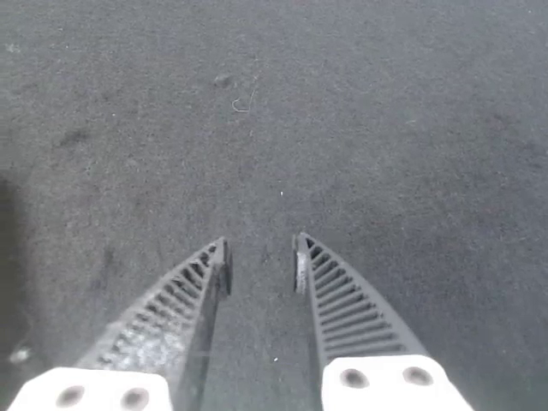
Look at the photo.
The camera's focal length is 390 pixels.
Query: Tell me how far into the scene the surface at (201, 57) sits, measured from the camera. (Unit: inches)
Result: 9.1 inches
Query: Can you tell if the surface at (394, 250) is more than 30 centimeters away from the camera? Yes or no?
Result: no
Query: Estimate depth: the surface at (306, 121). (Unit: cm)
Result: 20.8 centimeters
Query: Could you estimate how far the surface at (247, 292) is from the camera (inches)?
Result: 6.8 inches
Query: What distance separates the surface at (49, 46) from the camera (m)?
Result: 0.243 meters
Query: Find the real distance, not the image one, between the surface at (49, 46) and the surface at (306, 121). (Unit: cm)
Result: 17.0 centimeters
